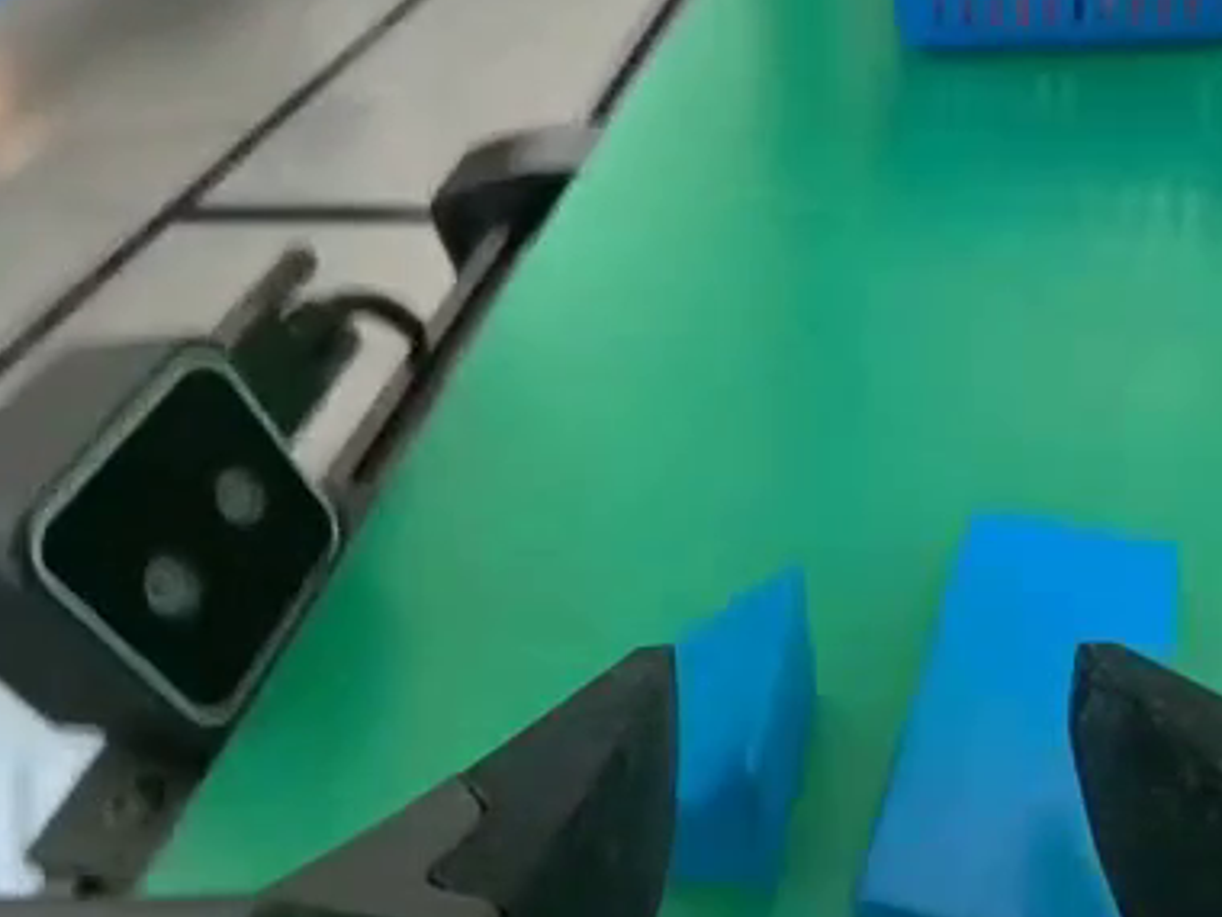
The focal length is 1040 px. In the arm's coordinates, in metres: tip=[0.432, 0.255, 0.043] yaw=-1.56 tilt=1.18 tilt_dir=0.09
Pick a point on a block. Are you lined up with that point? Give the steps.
Block: pixel (982, 889)
Where the gripper would land, going straight down: (889, 785)
Gap right in the image ≈ 0.009 m
Gap up in the image ≈ -0.013 m
Image right, in the arm's axes = (cos(yaw), sin(yaw)) = (cos(-1.56), sin(-1.56)) = (0.011, -1.000)
Image up, in the arm's axes = (-sin(yaw), cos(yaw)) = (1.000, 0.011)
Move = gap right × image right + gap up × image up = 0.009 × (0.011, -1.000) + (-0.013) × (1.000, 0.011) = (-0.013, -0.009) m
Goal = tip + move = (0.432, 0.255) + (-0.013, -0.009) = (0.419, 0.246) m
Length of the move = √((-0.013)² + (-0.009)²) = 0.016 m
Lined up (within 0.02 m)? 0.016 < 0.02, so yes
